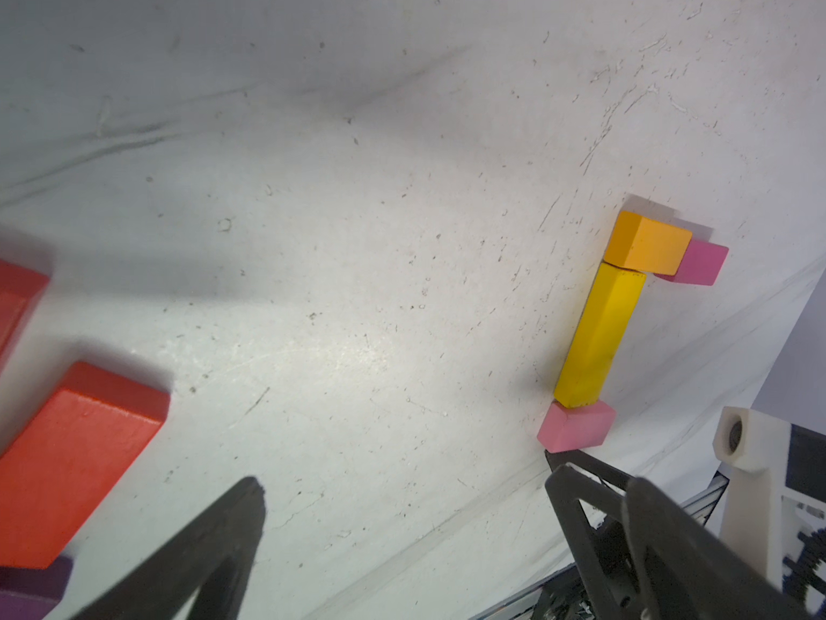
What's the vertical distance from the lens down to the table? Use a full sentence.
The camera is 137 millimetres above the table.
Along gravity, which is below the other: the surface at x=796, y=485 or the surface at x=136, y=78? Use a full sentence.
The one that's lower is the surface at x=136, y=78.
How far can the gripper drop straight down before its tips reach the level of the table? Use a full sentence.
To bring its tips level with the table, the hand must descend 81 millimetres.
